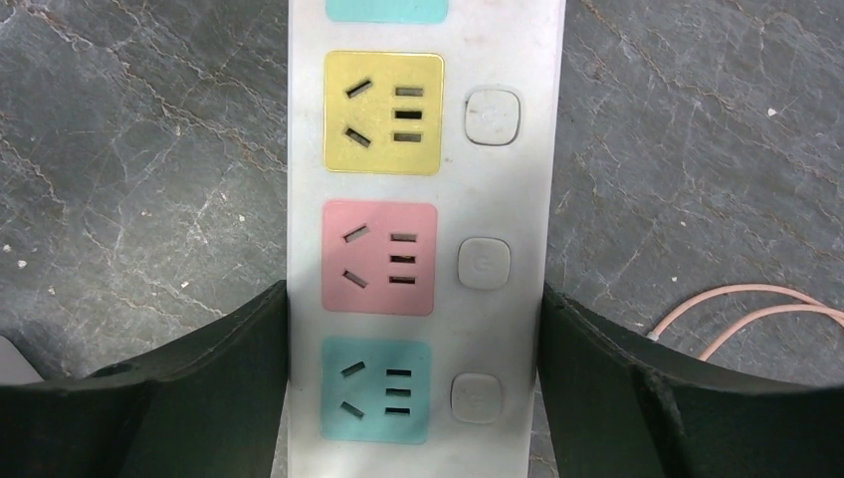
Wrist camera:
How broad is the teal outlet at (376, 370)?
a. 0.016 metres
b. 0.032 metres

b

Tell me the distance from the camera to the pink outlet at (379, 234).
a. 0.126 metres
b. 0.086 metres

a

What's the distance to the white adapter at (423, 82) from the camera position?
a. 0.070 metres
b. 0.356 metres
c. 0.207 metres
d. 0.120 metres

d

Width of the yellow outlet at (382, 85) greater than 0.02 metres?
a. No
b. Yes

b

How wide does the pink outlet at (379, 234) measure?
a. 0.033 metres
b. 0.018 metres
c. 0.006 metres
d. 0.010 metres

a

